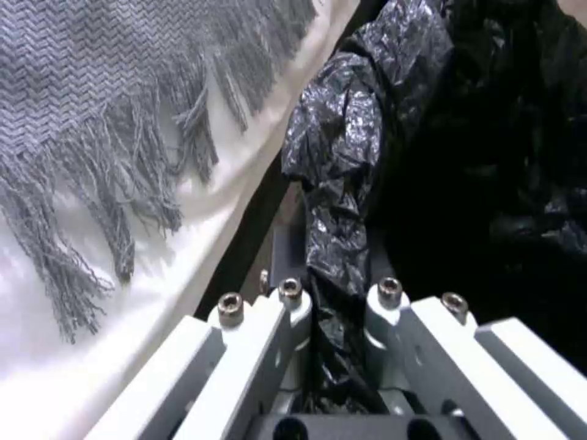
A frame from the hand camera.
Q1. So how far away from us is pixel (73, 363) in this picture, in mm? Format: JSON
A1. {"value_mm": 209}

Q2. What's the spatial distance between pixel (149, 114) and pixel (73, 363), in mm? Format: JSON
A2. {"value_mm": 155}

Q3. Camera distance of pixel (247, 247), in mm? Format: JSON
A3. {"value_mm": 447}

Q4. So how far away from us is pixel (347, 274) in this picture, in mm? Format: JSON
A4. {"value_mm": 107}

